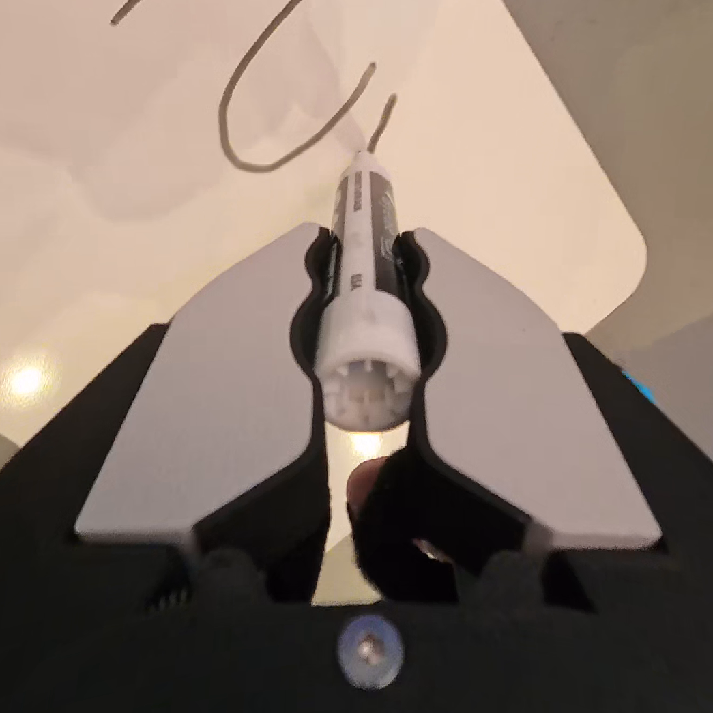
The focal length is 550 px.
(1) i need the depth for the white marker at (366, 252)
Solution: 10.9 cm.
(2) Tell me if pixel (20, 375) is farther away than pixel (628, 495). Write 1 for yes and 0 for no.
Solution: 1
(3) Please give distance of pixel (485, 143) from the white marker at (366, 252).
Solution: 10.9 cm.
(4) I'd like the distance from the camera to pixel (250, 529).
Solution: 7.2 cm.
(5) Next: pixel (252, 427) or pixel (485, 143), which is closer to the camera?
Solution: Pixel (252, 427).
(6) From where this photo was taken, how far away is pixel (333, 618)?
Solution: 5.7 cm.
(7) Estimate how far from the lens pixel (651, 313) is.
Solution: 24.0 cm.
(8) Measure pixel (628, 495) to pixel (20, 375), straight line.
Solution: 19.3 cm.
